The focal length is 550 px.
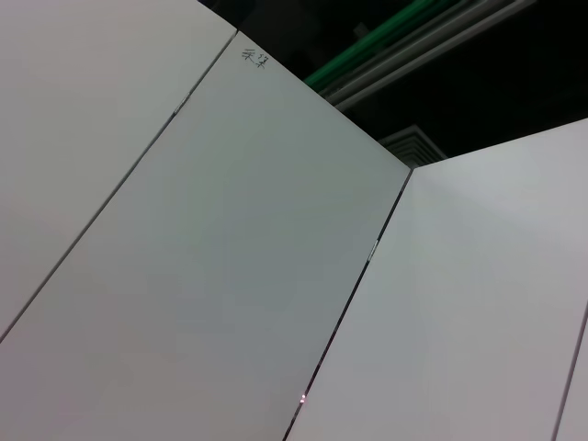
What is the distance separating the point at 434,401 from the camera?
2.200 feet

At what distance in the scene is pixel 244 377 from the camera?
810mm

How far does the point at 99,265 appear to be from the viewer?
76.3 centimetres

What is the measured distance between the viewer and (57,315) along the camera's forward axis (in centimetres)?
72.4

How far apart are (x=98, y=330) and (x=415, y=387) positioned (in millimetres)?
418

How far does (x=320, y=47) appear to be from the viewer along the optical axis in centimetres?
298.5

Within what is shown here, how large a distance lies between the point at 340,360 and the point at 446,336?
0.20m

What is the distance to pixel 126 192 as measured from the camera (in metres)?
0.80

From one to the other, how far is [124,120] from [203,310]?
30.3 centimetres

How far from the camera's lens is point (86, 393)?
0.71 metres

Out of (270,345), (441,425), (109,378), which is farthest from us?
(270,345)

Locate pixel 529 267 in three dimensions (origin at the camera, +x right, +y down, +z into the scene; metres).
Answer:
(0.279, 0.056, 0.681)

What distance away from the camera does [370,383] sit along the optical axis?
773 mm

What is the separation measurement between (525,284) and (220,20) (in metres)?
0.63

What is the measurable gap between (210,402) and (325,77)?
7.777ft

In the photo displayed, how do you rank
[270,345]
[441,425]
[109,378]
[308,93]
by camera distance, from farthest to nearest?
[308,93], [270,345], [109,378], [441,425]

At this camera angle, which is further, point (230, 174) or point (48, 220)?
point (230, 174)

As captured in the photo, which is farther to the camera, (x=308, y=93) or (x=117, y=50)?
(x=308, y=93)

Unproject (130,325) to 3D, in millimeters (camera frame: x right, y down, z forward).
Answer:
(-230, 141, 759)

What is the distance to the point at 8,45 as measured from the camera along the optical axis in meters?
0.79

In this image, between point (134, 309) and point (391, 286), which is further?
point (391, 286)

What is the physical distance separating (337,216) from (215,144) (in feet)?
0.78

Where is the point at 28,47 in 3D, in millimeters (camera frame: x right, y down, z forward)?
(-387, -249, 799)
